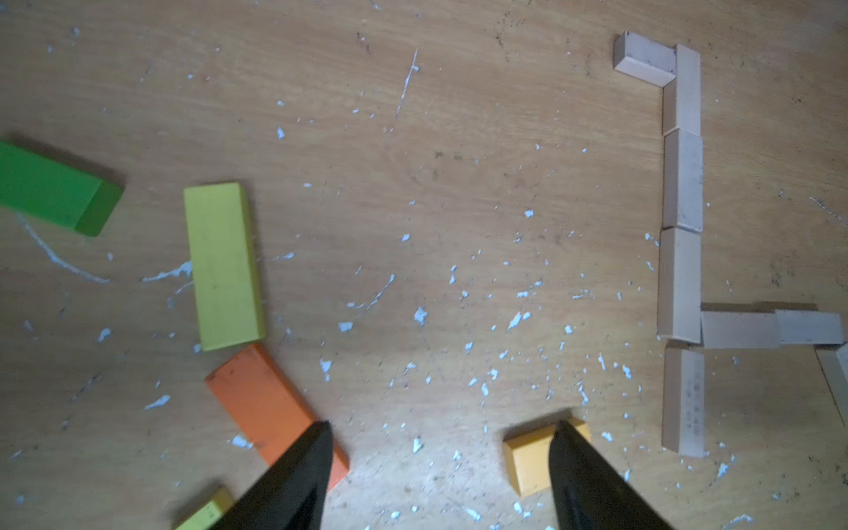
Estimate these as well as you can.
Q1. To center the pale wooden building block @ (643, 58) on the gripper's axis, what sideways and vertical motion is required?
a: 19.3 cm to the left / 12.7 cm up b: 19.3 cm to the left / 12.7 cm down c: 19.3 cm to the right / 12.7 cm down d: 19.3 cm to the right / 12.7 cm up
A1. d

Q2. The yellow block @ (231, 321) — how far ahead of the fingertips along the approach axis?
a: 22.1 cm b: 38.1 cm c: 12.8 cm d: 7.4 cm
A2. d

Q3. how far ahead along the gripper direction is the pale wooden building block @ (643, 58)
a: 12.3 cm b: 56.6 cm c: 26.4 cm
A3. c

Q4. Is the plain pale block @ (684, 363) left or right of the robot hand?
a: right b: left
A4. a

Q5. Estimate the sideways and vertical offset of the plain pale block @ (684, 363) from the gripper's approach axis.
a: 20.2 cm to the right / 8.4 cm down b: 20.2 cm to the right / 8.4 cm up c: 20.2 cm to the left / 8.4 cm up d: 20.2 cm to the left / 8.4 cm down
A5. a

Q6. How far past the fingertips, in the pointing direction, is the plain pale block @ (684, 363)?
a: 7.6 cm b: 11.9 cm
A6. b

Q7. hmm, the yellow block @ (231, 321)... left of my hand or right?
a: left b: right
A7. a

